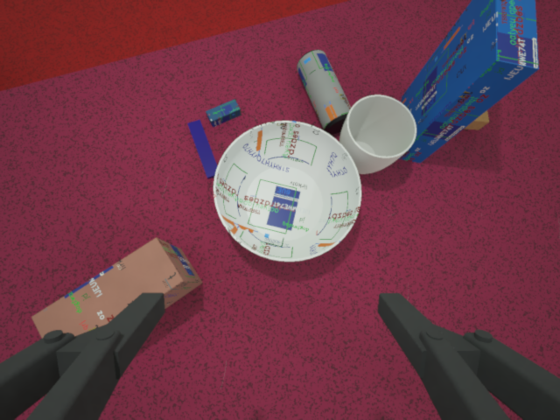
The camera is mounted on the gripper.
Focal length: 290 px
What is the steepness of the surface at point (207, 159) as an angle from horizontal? 0 degrees
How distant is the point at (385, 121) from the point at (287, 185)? 17.9 cm
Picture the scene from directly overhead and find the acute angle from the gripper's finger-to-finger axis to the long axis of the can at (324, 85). 70 degrees
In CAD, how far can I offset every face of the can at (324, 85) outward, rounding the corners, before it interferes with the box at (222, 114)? 11.6 cm
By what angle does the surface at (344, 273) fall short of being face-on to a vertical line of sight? 0 degrees
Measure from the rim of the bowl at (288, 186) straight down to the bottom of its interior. 7.4 cm
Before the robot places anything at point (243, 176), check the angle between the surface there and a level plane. 49 degrees
